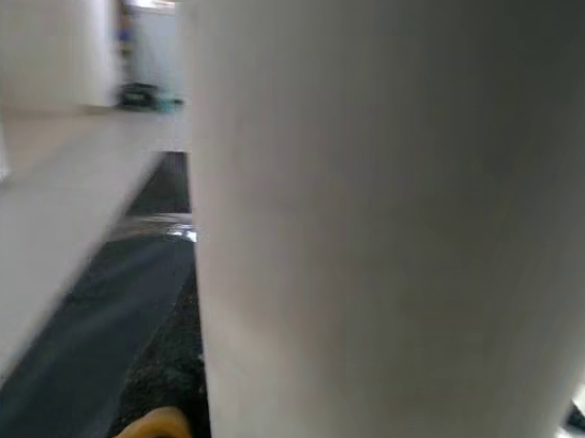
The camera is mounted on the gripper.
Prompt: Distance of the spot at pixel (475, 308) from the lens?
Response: 5.0 cm

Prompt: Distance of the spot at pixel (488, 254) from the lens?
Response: 4.7 cm

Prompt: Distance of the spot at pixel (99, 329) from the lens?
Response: 28.1 cm

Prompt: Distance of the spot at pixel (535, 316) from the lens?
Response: 5.1 cm

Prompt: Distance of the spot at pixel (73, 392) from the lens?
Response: 24.0 cm

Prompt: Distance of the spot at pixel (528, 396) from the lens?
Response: 5.8 cm

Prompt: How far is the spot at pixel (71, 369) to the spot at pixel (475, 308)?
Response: 26.6 cm

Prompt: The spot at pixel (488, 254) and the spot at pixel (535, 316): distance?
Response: 1.2 cm

